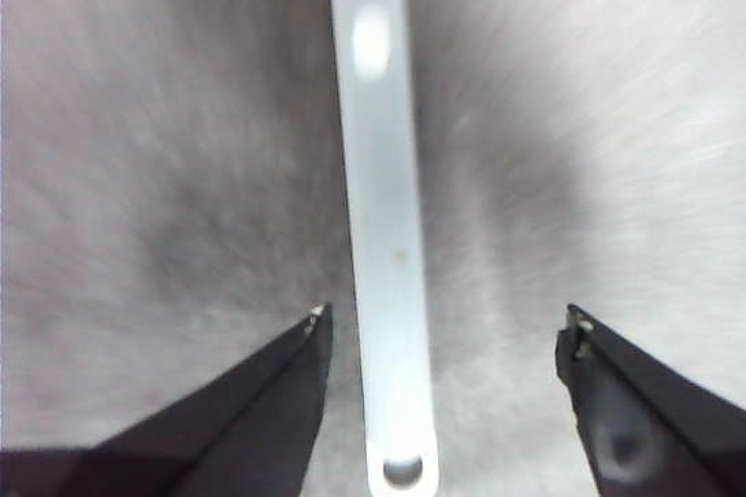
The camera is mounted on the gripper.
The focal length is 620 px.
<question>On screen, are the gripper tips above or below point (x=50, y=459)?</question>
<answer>Above</answer>
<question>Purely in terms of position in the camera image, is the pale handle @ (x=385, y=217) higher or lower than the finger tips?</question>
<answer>Higher</answer>
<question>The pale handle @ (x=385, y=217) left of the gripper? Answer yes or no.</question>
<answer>Yes</answer>
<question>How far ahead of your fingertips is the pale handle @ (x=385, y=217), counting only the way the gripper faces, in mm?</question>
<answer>Approximately 44 mm</answer>
